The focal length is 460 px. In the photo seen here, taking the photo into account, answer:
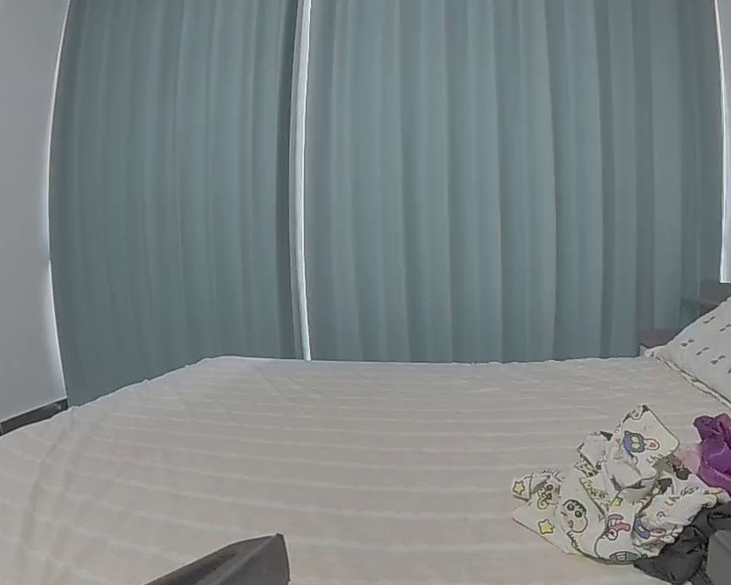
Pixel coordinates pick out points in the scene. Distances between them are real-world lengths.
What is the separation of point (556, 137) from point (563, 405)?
116.9 centimetres

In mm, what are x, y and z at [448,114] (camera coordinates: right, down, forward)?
(311, -730, 1806)

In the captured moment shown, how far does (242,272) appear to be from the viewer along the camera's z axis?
2115mm

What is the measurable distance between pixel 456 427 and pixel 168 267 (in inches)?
70.24

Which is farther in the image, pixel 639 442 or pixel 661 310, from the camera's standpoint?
pixel 661 310

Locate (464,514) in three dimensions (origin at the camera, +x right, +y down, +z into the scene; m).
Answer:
(0.129, 0.315, 0.602)

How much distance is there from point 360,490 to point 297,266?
1408 millimetres

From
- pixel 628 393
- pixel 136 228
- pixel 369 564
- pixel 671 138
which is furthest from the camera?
pixel 136 228

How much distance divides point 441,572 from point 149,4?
9.178 feet

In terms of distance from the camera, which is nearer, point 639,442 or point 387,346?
point 639,442

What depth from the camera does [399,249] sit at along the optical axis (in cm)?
191.0

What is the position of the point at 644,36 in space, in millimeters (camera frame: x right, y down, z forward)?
(1090, -1104, 1539)

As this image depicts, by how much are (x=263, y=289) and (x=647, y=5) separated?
206.7 cm

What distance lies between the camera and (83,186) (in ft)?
7.801

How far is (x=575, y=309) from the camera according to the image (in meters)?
1.726

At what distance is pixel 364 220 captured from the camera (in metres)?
1.942

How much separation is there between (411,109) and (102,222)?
66.06 inches

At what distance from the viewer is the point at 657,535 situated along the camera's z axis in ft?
1.362

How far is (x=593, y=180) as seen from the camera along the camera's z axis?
165.8 centimetres

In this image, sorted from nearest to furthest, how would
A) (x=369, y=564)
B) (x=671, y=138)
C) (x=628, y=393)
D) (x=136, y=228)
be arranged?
(x=369, y=564)
(x=628, y=393)
(x=671, y=138)
(x=136, y=228)

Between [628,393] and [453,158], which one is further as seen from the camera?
[453,158]

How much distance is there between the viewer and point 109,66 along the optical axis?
2285 mm

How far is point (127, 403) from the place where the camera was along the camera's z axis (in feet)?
4.015
